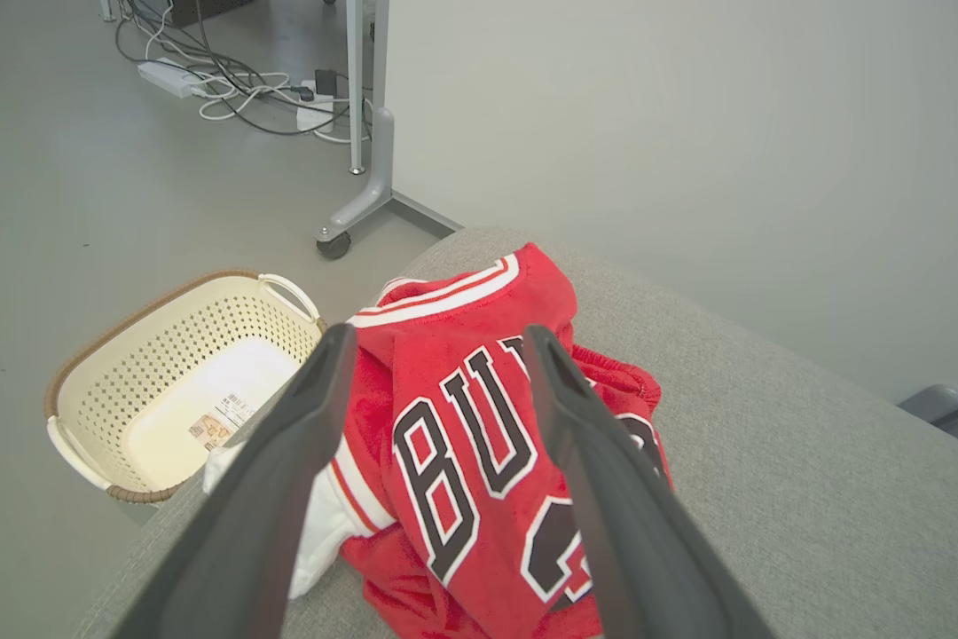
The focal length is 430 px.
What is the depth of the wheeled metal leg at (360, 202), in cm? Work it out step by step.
True size ≈ 27.9 cm
Edge pixels: (333, 259), (392, 137)
Size in pixels = √((392 − 333)² + (259 − 137)²) = 136 px
Depth = focal length × true size / size in pixels = 430 × 27.9 / 136 = 88.2 cm
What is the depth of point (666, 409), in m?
0.315
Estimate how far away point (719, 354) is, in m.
0.364
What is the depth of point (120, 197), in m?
0.939
